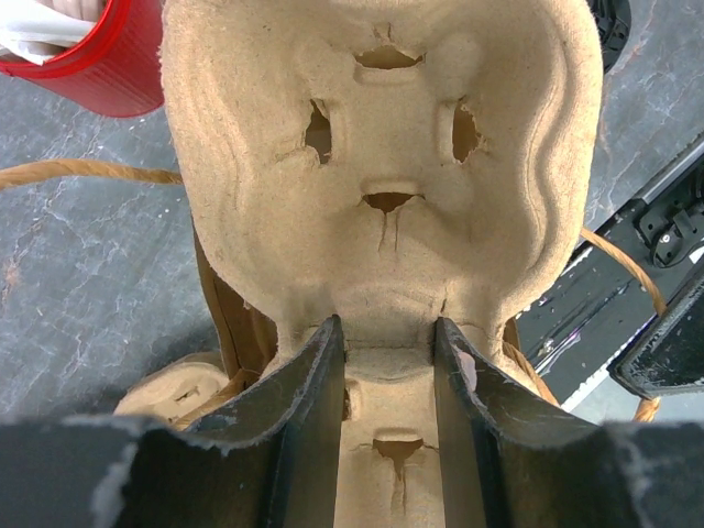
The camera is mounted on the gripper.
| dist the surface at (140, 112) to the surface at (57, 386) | 24.8 cm. |
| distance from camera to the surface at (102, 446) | 3.4 cm. |
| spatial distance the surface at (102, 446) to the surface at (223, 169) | 9.7 cm. |
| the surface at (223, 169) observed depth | 12.3 cm. |
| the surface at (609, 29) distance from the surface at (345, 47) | 31.5 cm. |
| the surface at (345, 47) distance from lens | 14.0 cm. |
